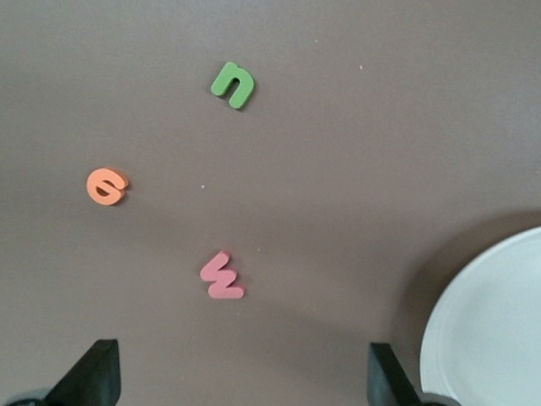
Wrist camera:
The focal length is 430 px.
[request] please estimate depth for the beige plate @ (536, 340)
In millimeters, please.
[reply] About 303 millimeters
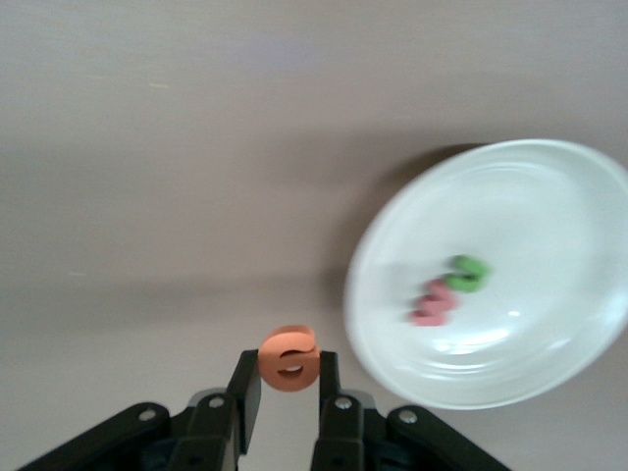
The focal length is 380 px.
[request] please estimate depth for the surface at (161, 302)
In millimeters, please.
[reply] About 258 millimeters
